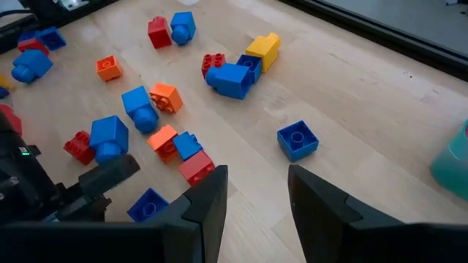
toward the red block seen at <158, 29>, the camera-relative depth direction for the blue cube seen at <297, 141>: farther
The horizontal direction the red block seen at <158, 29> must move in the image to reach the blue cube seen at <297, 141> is right.
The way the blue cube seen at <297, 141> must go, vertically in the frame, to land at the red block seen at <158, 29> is up.
